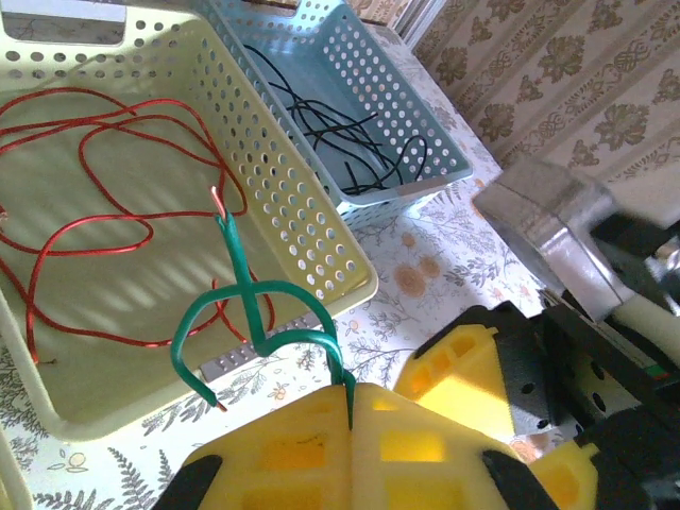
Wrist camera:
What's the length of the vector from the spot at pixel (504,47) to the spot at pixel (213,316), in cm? 66.9 cm
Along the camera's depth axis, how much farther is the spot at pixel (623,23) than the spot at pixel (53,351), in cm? Depth difference is 32.9 cm.
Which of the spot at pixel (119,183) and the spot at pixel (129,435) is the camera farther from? The spot at pixel (119,183) is the farther one.
